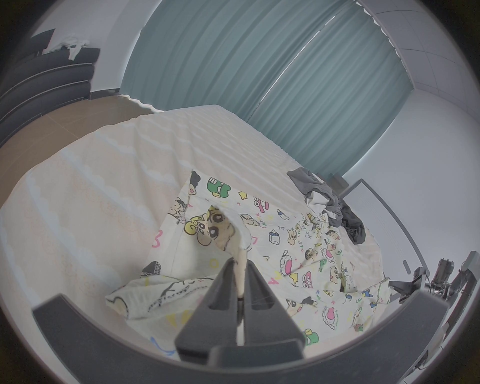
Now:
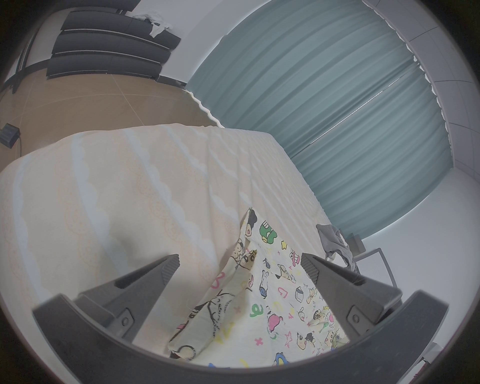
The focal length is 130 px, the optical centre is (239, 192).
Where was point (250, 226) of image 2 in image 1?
[193, 185]
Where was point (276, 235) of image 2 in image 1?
[229, 187]
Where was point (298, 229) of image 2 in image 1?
[261, 179]
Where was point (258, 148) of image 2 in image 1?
[201, 119]
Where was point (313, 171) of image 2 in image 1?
[273, 127]
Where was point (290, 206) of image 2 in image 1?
[248, 160]
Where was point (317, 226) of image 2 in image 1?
[288, 173]
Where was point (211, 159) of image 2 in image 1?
[143, 141]
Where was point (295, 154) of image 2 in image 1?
[250, 116]
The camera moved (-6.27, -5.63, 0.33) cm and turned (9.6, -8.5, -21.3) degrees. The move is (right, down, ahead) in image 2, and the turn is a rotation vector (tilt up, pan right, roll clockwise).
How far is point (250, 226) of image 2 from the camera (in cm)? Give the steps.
Same point in image 1: (193, 185)
Lens distortion: small
With the camera's turn undone = (193, 185) rotated by (-9.6, 8.5, 21.3) degrees = (215, 194)
Shift in x = 215 - 250 = -35 px
Pixels from centre = 215 - 239 = -24 px
Depth = (focal length * move right - pixels from centre * move ahead) / shift = (130 * (-6.27) - (-24) * 0.33) / (-35) = (-815.1 - (-7.92)) / (-35) = -807.18 / (-35) = 23.1 cm
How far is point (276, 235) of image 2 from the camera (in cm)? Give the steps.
Same point in image 1: (229, 187)
Lens distortion: small
With the camera's turn undone = (229, 187) rotated by (-9.6, 8.5, 21.3) degrees = (246, 209)
Shift in x = 246 - 276 = -30 px
Pixels from centre = 246 - 239 = 7 px
Depth = (focal length * move right - pixels from centre * move ahead) / shift = (130 * (-6.27) - 7 * 0.33) / (-30) = (-815.1 - 2.31) / (-30) = -817.41 / (-30) = 27.2 cm
